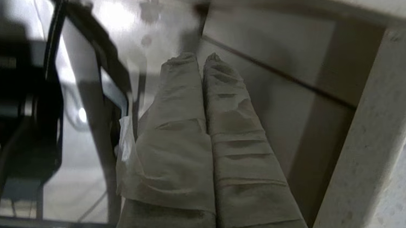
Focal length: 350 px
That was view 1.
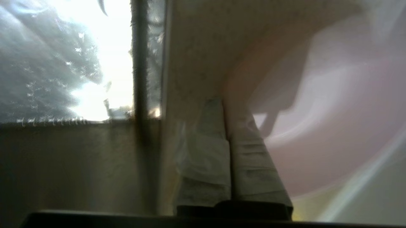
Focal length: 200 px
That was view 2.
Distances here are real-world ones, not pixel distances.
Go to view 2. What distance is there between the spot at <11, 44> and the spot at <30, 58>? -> 0.023 meters
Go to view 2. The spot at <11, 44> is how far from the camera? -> 0.263 meters
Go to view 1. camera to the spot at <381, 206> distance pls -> 0.177 meters
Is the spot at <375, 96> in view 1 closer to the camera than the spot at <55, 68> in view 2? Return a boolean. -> true
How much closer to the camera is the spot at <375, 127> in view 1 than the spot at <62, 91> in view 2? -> 0.129 meters
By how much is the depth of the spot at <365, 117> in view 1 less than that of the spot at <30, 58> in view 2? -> 0.080 meters
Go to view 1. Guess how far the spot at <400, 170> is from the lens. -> 0.173 meters
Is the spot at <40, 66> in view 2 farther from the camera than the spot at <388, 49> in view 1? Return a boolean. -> true
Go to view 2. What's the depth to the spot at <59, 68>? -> 0.297 meters
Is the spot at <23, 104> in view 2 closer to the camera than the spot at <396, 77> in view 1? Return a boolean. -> false
